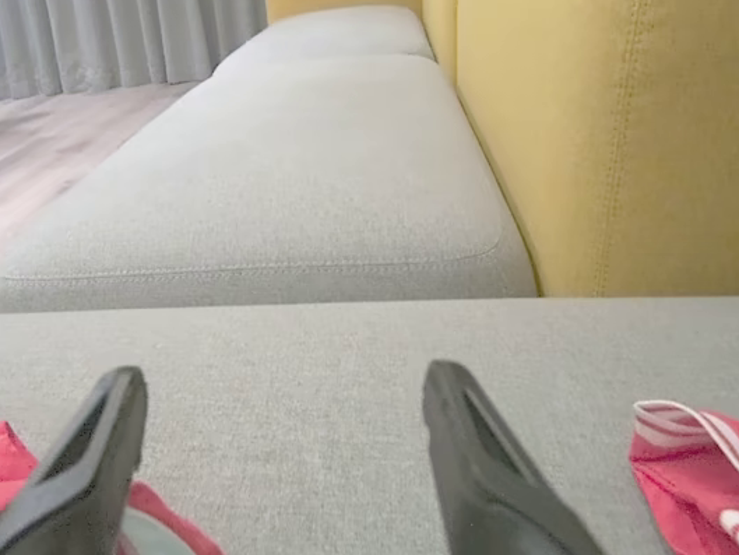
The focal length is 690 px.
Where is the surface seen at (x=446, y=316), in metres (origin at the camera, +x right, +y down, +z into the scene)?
(0.048, 0.026, 0.448)

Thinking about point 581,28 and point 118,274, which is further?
point 118,274

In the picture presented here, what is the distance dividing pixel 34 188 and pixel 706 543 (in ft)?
7.424

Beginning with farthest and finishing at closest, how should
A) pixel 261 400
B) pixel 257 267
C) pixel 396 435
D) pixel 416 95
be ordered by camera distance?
pixel 416 95
pixel 257 267
pixel 261 400
pixel 396 435

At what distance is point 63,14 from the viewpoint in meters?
3.624

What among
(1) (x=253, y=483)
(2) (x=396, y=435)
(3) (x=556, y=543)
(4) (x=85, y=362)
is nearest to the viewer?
(3) (x=556, y=543)

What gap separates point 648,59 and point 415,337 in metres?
0.269

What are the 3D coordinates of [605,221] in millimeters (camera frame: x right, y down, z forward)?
(185, -43, 581)

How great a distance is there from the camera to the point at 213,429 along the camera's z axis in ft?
1.075

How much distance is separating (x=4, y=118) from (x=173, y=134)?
2.812m

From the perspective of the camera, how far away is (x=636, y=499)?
0.286m

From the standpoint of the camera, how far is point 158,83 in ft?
12.378

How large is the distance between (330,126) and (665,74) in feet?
1.690

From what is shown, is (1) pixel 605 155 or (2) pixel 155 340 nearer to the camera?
(2) pixel 155 340

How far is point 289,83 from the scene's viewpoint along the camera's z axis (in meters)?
1.286

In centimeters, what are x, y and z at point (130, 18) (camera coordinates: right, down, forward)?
(-127.6, -138.3, 363.9)

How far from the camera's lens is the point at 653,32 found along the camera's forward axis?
513 millimetres

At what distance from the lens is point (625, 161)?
1.816 feet

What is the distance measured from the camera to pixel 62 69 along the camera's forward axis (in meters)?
3.742

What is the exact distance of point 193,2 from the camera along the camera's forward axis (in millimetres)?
3604

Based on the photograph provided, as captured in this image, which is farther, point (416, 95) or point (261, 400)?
point (416, 95)

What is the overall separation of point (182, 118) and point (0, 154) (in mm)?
1848

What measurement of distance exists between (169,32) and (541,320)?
3.694 m
